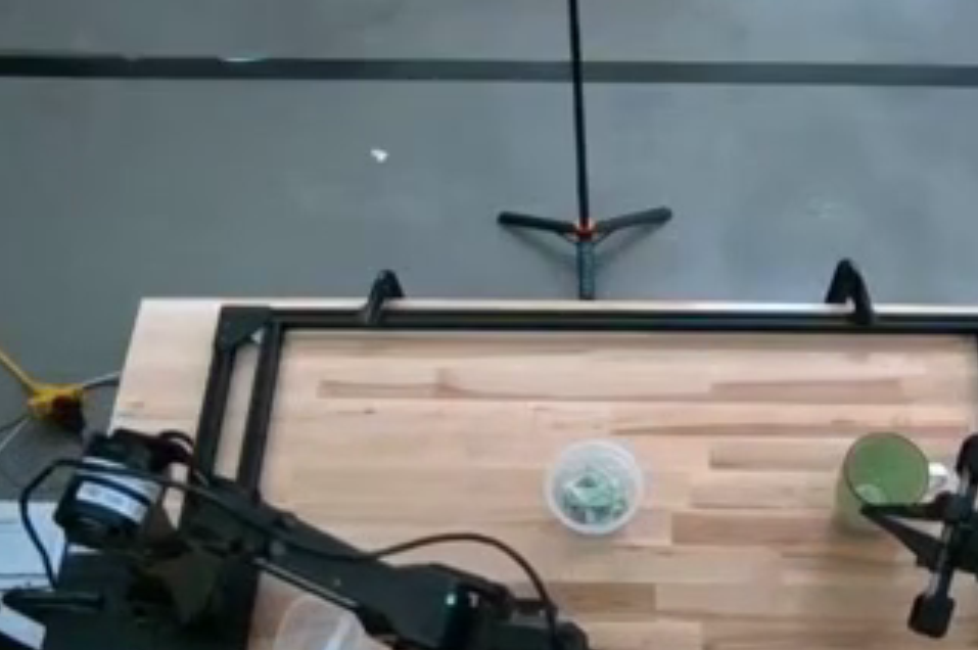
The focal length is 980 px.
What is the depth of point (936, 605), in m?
0.863
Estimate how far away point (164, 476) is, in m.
0.703
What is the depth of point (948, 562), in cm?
87.7
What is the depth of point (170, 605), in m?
0.883
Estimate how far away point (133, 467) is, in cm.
67.9
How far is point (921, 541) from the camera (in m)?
0.880
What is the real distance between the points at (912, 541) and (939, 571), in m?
0.037
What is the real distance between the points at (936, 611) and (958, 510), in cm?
9.3
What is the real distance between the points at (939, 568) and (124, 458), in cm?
67.6
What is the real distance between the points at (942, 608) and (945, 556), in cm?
5.4
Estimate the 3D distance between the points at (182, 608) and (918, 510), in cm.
67.5
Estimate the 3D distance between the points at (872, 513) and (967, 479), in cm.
9.1
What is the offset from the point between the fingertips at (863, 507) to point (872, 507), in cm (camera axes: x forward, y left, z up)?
-0.8, -0.7, 0.0
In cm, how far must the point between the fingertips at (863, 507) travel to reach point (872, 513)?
1.2
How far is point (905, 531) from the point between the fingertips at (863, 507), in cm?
4.5
